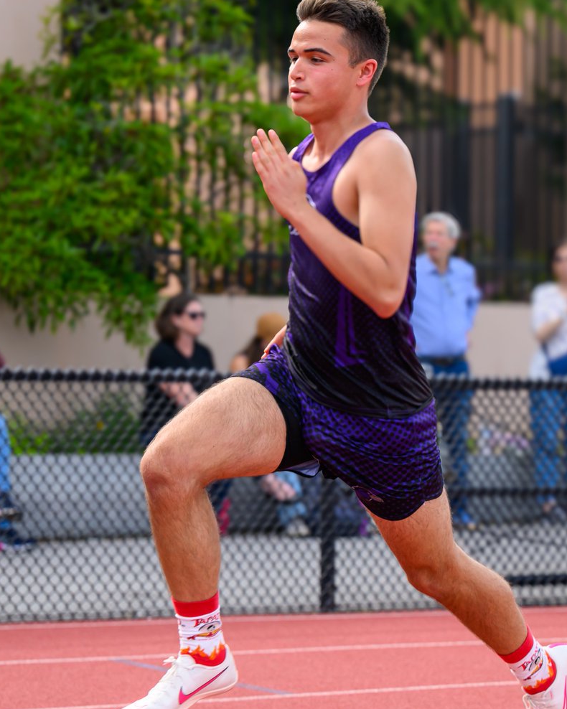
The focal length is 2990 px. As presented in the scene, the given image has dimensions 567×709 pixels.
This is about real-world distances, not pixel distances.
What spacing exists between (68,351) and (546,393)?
7.84 m

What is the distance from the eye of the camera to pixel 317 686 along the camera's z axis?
1150 centimetres

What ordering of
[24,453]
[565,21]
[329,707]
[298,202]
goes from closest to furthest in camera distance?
[298,202] → [329,707] → [24,453] → [565,21]

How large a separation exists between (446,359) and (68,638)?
7238 millimetres

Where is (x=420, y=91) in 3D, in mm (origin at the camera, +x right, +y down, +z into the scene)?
(1332, -2563, 29123)

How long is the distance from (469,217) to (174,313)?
32.2 ft

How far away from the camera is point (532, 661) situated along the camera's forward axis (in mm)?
8559

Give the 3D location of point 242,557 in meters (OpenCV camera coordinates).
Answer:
(-0.23, 1.13, 16.62)

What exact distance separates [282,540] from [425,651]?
314 centimetres

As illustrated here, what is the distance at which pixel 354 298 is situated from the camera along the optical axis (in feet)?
25.8

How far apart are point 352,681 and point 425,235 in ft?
30.8

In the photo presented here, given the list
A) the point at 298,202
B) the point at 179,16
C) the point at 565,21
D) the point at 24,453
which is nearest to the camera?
the point at 298,202

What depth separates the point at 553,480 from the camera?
16.9m

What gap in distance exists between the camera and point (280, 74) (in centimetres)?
2682

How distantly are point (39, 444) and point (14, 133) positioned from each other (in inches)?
279

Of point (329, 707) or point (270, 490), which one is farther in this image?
point (270, 490)

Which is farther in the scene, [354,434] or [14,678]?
[14,678]

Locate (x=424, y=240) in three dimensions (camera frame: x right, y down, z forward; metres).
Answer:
(1.00, -0.81, 21.14)

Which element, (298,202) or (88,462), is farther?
(88,462)

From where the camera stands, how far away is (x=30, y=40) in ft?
76.4

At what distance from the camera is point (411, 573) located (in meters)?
8.30

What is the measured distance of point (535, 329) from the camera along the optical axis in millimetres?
22756

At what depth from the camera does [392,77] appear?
28.9 metres
